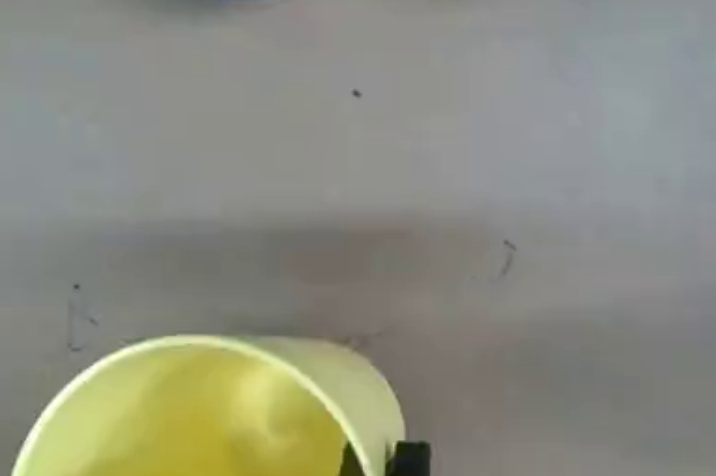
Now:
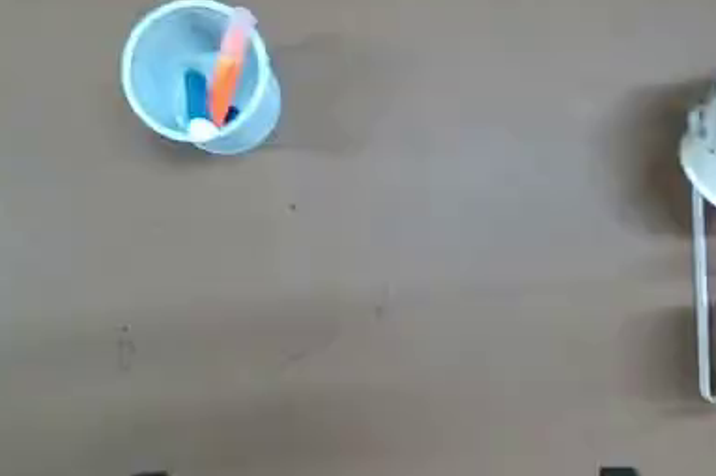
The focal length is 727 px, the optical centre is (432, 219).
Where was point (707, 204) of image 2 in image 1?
out of view
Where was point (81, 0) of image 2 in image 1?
out of view
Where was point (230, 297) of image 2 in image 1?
[242, 240]
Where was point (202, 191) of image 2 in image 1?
[200, 58]
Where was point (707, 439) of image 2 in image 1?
out of view
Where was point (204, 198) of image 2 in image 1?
[203, 71]
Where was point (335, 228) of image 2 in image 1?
[421, 130]
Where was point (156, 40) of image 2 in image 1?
out of view
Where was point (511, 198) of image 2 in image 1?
out of view
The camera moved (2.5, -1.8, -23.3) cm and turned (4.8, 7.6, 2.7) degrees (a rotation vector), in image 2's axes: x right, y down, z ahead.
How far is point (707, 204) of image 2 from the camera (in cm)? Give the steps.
In image 1: out of view, so can't triangulate
Depth by eye ~ 55.9 cm
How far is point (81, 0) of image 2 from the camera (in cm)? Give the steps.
In image 1: out of view, so can't triangulate
Depth by eye ~ 53.6 cm
